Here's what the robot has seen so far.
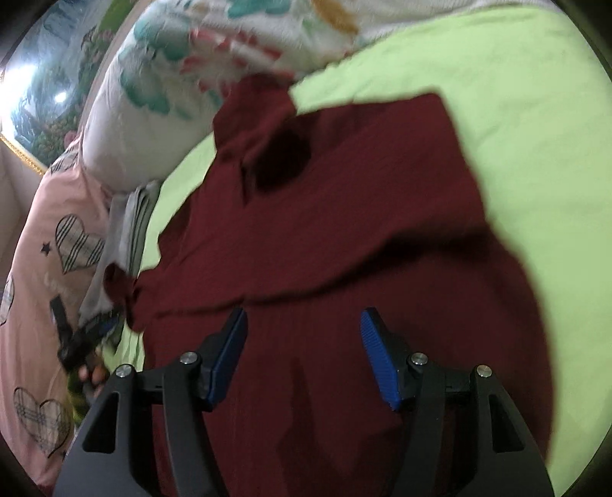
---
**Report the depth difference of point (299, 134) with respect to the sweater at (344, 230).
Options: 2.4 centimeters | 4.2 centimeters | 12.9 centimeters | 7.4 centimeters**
7.4 centimeters

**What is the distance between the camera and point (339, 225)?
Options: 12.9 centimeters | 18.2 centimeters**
18.2 centimeters

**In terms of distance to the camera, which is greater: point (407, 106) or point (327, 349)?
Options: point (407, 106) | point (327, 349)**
point (407, 106)

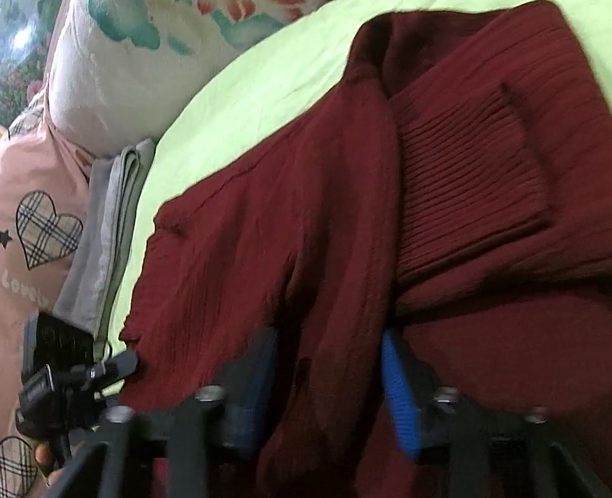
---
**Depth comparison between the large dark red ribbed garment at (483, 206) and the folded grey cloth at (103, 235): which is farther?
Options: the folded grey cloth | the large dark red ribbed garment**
the folded grey cloth

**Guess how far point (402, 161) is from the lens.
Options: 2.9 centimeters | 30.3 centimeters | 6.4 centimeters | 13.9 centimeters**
13.9 centimeters

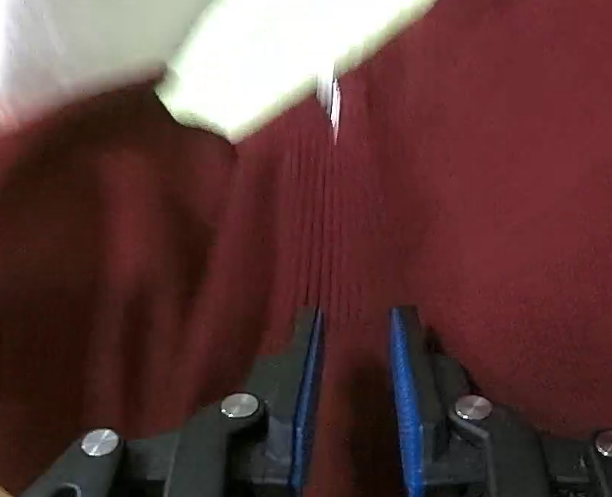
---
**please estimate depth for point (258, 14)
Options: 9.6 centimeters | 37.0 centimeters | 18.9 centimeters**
37.0 centimeters

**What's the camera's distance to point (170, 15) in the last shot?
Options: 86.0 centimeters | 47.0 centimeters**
47.0 centimeters

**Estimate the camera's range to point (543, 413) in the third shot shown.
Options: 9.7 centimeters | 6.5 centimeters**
9.7 centimeters

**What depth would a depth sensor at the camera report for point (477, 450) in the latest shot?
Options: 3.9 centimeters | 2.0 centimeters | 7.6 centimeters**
7.6 centimeters

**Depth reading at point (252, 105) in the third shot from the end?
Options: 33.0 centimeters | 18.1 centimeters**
33.0 centimeters

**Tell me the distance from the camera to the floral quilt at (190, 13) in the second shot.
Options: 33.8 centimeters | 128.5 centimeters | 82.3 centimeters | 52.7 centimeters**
33.8 centimeters

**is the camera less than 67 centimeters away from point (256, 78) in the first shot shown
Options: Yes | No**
Yes

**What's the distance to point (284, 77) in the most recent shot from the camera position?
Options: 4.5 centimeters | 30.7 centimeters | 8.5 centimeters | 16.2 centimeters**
30.7 centimeters

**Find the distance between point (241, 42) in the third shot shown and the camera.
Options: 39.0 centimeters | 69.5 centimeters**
39.0 centimeters

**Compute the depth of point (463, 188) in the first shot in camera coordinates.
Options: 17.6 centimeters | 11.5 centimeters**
11.5 centimeters

